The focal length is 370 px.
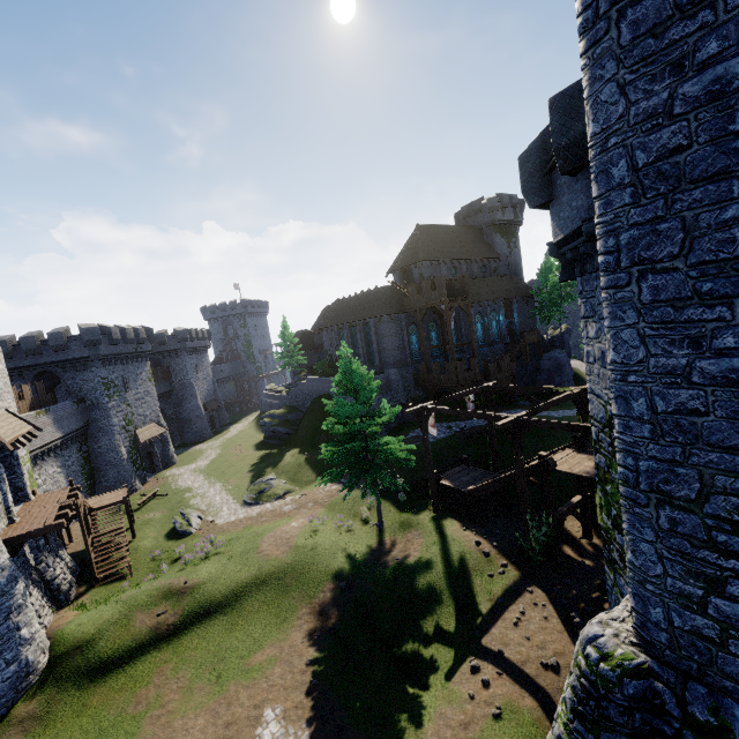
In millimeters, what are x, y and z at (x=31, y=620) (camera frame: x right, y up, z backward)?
(-13875, -10317, -15180)

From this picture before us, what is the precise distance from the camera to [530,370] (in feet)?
163

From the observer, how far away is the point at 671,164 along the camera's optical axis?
198 inches

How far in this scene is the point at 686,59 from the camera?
4.72 meters

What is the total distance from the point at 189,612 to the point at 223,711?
19.2 ft

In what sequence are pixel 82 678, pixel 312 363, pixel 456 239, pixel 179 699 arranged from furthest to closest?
1. pixel 312 363
2. pixel 456 239
3. pixel 82 678
4. pixel 179 699

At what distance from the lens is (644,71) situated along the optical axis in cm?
507

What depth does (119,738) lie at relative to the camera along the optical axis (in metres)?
12.7

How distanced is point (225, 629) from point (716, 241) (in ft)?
69.8

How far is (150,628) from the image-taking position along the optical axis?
16.8 metres

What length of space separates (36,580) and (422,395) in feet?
105

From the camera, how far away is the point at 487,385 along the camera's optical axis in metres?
24.2

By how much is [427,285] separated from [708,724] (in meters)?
32.7

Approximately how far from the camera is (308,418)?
145ft

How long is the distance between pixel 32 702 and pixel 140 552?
11393 mm

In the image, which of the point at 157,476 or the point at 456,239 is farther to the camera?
the point at 456,239

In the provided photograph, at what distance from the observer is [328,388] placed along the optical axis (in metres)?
42.6

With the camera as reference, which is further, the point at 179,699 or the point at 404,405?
the point at 404,405

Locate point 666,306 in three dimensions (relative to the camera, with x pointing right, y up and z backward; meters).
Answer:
(4.32, 0.91, -5.36)

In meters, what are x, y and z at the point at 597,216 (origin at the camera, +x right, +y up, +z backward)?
(3.71, 2.49, -6.02)

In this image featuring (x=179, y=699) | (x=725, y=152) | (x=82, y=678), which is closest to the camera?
(x=725, y=152)

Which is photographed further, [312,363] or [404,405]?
[312,363]

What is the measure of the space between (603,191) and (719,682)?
25.7ft
